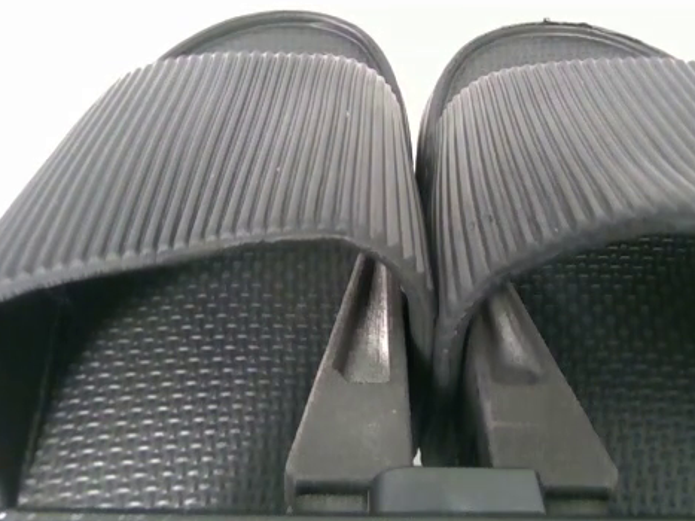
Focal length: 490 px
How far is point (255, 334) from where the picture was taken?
approx. 12.9 centimeters
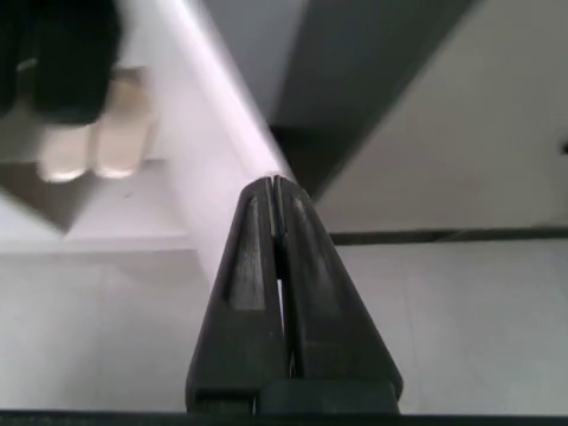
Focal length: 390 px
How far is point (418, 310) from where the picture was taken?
approx. 99.0 centimeters
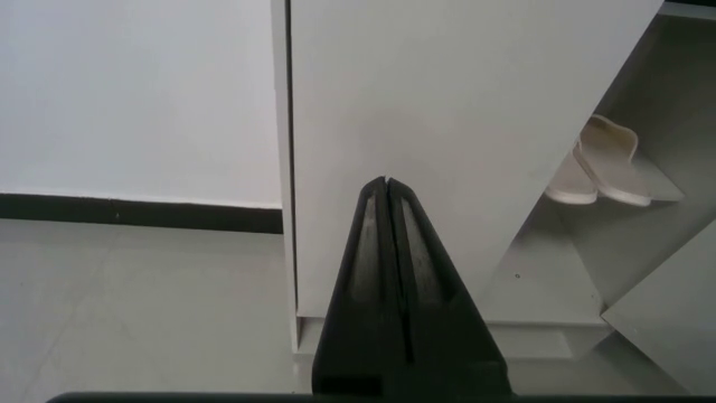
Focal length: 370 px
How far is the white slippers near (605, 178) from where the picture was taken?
approx. 45.9 centimeters
